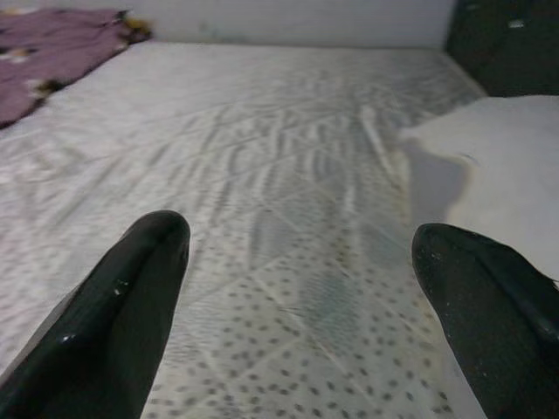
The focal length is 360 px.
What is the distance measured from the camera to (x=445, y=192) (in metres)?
0.406

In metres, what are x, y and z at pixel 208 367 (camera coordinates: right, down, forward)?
(-0.072, 0.157, 0.349)

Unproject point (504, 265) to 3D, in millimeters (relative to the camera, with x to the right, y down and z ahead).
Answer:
(45, 11, 71)

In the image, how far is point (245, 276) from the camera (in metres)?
0.441

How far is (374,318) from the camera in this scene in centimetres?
39.8

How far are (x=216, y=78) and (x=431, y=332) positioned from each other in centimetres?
87.4

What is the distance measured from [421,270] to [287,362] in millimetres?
292

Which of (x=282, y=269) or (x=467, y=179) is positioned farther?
(x=282, y=269)

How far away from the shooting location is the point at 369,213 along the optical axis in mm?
544

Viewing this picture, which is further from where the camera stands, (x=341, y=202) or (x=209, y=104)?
(x=209, y=104)

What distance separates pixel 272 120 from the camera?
792 millimetres

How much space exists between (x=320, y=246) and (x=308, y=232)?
32 mm

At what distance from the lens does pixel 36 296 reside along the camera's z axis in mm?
417

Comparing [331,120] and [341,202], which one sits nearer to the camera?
[341,202]

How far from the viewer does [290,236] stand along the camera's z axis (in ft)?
1.637

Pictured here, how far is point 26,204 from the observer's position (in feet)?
1.824

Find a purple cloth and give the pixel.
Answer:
(47, 47)

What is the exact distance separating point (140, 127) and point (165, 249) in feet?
2.502
